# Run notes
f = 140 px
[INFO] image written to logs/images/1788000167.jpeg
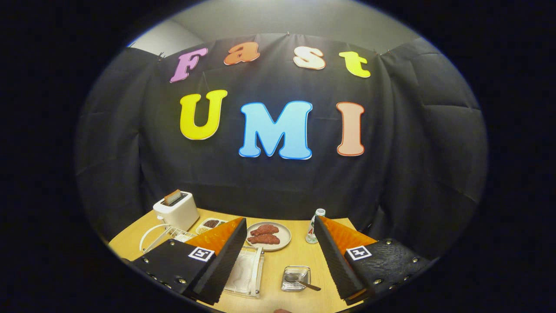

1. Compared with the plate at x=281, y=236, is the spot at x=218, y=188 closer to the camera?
no
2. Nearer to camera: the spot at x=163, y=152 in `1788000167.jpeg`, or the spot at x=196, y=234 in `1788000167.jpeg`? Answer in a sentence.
Between the spot at x=196, y=234 in `1788000167.jpeg` and the spot at x=163, y=152 in `1788000167.jpeg`, the nearer to the camera turns out to be the spot at x=196, y=234 in `1788000167.jpeg`.
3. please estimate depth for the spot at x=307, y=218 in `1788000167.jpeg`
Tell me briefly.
The spot at x=307, y=218 in `1788000167.jpeg` sits 27.8 inches from the camera.
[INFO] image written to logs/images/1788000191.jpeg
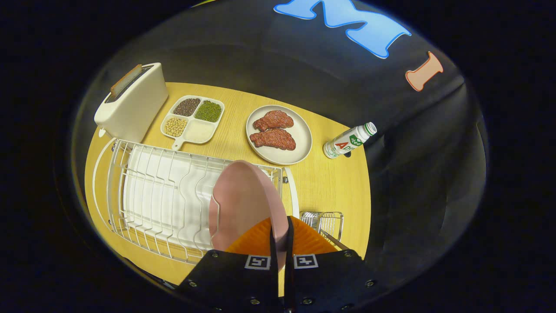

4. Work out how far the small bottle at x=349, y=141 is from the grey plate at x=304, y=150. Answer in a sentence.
From the small bottle at x=349, y=141 to the grey plate at x=304, y=150 it is 5.4 inches.
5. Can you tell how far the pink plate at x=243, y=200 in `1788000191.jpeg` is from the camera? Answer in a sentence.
The camera sees the pink plate at x=243, y=200 in `1788000191.jpeg` at a depth of 7.9 inches.
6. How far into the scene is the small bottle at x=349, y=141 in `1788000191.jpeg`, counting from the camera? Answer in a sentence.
The small bottle at x=349, y=141 in `1788000191.jpeg` lies at roughly 14.2 inches from the camera.
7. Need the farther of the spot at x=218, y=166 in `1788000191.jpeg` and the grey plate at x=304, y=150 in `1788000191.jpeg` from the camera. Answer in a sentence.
Comparing the spot at x=218, y=166 in `1788000191.jpeg` with the grey plate at x=304, y=150 in `1788000191.jpeg`, the object at greater depth is the grey plate at x=304, y=150 in `1788000191.jpeg`.
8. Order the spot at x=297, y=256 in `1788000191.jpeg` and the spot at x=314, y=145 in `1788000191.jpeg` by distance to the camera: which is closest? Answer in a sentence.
Between the spot at x=297, y=256 in `1788000191.jpeg` and the spot at x=314, y=145 in `1788000191.jpeg`, the one closer to the camera is the spot at x=297, y=256 in `1788000191.jpeg`.
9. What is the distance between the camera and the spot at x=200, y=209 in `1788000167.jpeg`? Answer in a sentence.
From the lens, the spot at x=200, y=209 in `1788000167.jpeg` is about 27.5 inches away.
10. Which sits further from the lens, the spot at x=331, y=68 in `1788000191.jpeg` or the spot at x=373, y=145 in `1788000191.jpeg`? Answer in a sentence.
Of the spot at x=373, y=145 in `1788000191.jpeg` and the spot at x=331, y=68 in `1788000191.jpeg`, the more remote from the camera is the spot at x=373, y=145 in `1788000191.jpeg`.
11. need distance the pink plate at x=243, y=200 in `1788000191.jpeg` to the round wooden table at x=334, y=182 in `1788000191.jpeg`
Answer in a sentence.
The actual distance between the pink plate at x=243, y=200 in `1788000191.jpeg` and the round wooden table at x=334, y=182 in `1788000191.jpeg` is close to 13.1 inches.
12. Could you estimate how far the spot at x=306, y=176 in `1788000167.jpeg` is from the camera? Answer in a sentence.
The distance from the camera to the spot at x=306, y=176 in `1788000167.jpeg` is 26.1 inches.
